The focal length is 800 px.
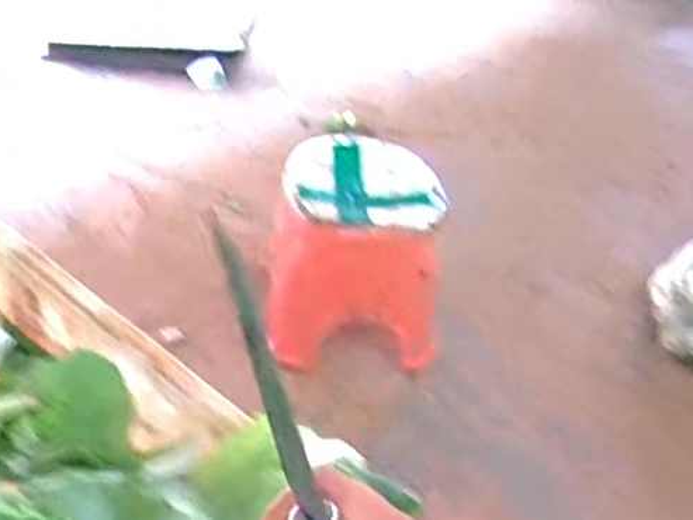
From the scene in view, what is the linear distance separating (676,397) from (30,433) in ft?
3.026

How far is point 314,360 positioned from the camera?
113.5cm

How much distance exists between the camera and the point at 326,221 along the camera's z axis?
1105 mm

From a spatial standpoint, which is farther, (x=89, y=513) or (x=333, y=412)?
(x=333, y=412)

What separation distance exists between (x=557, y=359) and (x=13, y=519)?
978 mm

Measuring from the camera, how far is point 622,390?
1214 millimetres

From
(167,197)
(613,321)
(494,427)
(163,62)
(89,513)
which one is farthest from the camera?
(163,62)

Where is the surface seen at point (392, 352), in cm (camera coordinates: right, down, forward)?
(6.6, 13.0, 113.4)

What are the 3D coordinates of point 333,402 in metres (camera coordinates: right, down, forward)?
(-0.018, 0.201, 1.132)

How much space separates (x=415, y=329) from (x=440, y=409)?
116 mm

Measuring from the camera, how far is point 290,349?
114.9cm

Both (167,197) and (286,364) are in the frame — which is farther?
(167,197)

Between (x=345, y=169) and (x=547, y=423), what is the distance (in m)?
0.471

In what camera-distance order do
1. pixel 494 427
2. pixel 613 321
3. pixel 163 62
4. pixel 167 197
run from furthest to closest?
pixel 163 62 → pixel 167 197 → pixel 613 321 → pixel 494 427

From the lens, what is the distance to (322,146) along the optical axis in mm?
1233

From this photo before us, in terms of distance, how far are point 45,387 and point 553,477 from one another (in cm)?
68.4

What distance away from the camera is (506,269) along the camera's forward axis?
4.622 ft

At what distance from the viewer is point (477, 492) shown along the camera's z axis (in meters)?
1.059

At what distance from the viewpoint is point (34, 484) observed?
576 mm

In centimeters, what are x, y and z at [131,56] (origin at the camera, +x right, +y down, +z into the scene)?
(-52.4, -49.5, 196.5)

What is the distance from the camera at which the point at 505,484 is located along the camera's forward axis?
3.460ft

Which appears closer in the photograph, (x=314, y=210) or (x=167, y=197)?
(x=314, y=210)

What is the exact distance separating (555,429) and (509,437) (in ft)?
0.275
